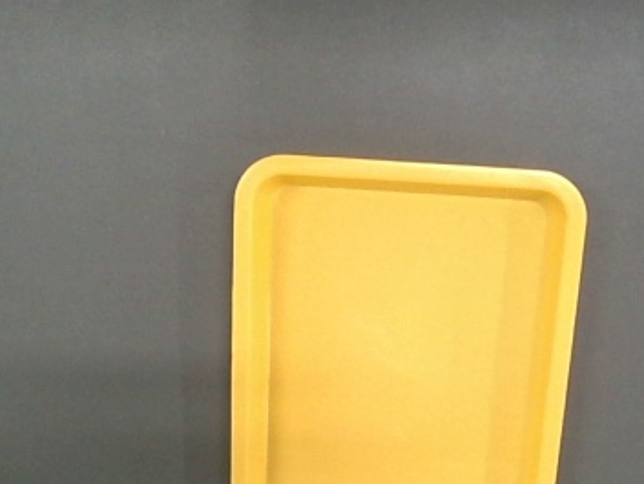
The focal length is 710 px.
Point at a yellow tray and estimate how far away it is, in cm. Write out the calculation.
Position in the image: (407, 291)
Opposite edges: (231, 354), (566, 375)
Apparent size = √((566 − 231)² + (375 − 354)²) = 336 px
Actual size ≈ 26.3 cm
Distance = focal length × actual size / apparent size = 710 × 26.3 / 336 = 55.6 cm
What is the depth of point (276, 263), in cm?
56.6
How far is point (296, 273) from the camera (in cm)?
56.7
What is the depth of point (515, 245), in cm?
55.7
